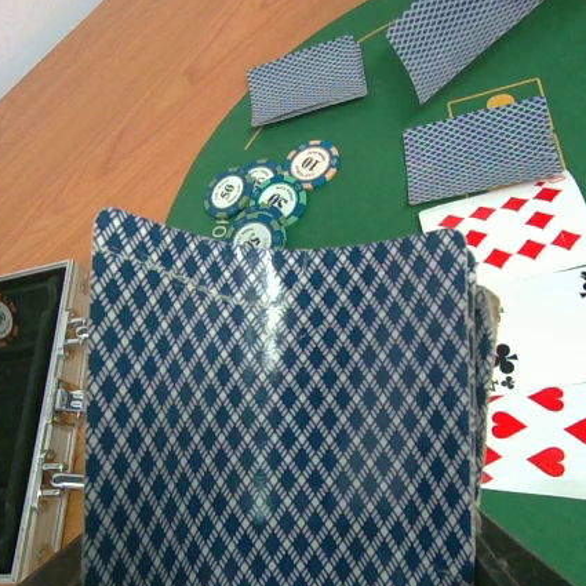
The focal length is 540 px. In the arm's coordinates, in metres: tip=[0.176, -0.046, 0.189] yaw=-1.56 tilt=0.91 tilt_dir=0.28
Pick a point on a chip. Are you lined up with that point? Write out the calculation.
Chip: at (313, 163)
Where the gripper would land if it went straight down: (291, 527)
Error right in the picture ≈ -0.045 m, after correcting for the viewing angle (in raw pixels, the point is right of the landing spot)
Error up in the picture ≈ 0.249 m
Picture right, in the arm's axes = (cos(yaw), sin(yaw)) = (cos(-1.56), sin(-1.56)) = (0.011, -1.000)
Picture up, in the arm's axes = (-sin(yaw), cos(yaw)) = (1.000, 0.011)
Move = error right × picture right + error up × picture up = -0.045 × (0.011, -1.000) + 0.249 × (1.000, 0.011) = (0.249, 0.048) m
New position = tip + move = (0.176, -0.046) + (0.249, 0.048) = (0.425, 0.002) m
Length of the move = √(0.249² + 0.048²) = 0.254 m
Lined up (within 0.02 m)? 0.254 ≥ 0.02, so no
